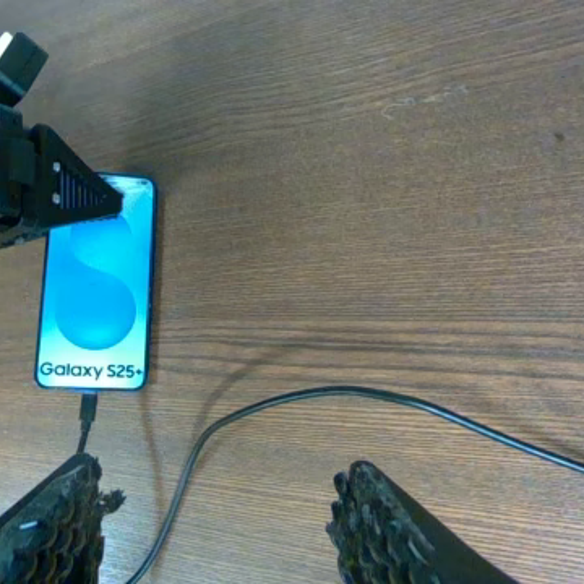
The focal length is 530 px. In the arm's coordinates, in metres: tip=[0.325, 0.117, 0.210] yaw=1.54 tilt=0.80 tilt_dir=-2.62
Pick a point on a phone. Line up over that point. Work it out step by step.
Phone: at (98, 265)
Spot straight below the gripper: (419, 438)
Gap right in the picture ~ -0.203 m
Gap up in the picture ~ 0.114 m
Picture right, in the arm's axes = (cos(yaw), sin(yaw)) = (cos(1.54), sin(1.54)) = (0.031, 1.000)
Picture up, in the arm's axes = (-sin(yaw), cos(yaw)) = (-1.000, 0.031)
Move = gap right * picture right + gap up * picture up = -0.203 * (0.031, 1.000) + 0.114 * (-1.000, 0.031) = (-0.120, -0.199) m
New position = tip + move = (0.325, 0.117) + (-0.120, -0.199) = (0.205, -0.082) m
Distance to move = sqrt((-0.120)**2 + (-0.199)**2) = 0.232 m
Lined up before moving (within 0.02 m)? 0.232 >= 0.02, so no
